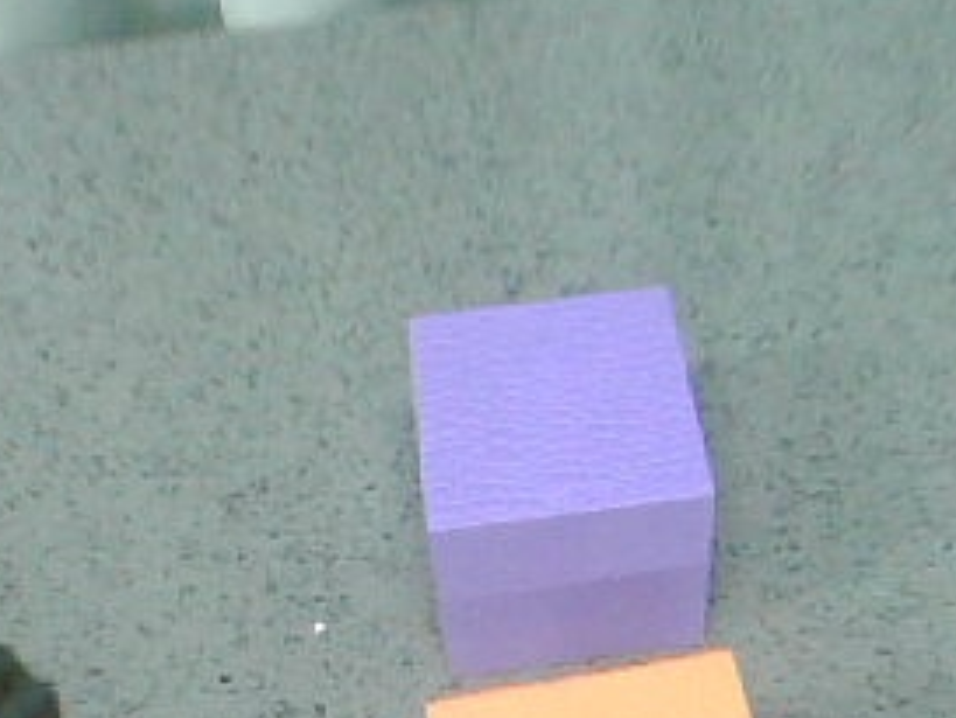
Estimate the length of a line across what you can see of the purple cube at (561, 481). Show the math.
Real size ≈ 6.0 cm
Opposite edges: (424, 499), (709, 463)
Size in pixels = √((709 − 424)² + (499 − 463)²) = 287 px
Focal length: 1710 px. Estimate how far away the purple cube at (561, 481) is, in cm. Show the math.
Depth = focal length × real size / size in pixels = 1710 × 6.0 / 287 = 35.7 cm
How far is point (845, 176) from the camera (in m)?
0.50
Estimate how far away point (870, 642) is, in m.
0.40
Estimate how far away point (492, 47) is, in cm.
54.4
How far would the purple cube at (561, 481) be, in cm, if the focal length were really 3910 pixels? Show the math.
Depth = focal length × real size / size in pixels = 3910 × 6.0 / 287 = 81.7 cm
